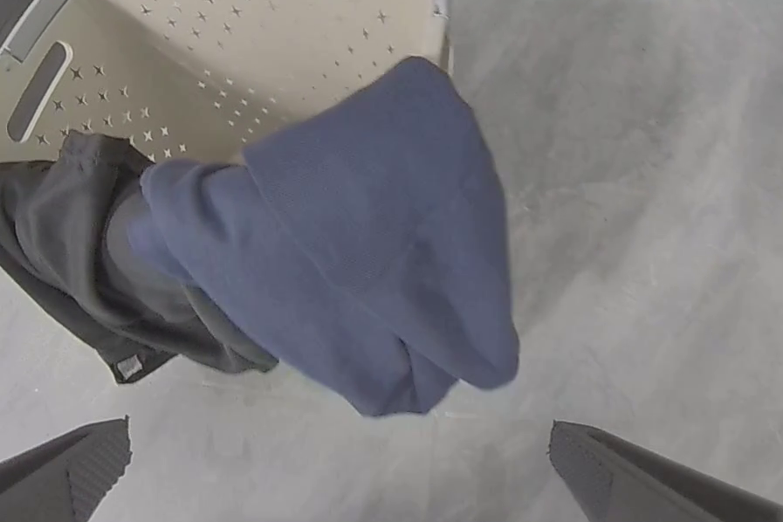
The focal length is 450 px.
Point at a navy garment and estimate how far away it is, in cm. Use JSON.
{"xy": [354, 249], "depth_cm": 16.7}
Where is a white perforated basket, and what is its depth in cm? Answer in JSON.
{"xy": [202, 34], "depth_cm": 45.3}
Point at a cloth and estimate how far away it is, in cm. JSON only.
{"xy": [58, 221], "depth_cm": 23.4}
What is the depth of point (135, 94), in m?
0.492
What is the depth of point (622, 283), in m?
0.445
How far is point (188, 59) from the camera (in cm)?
49.4
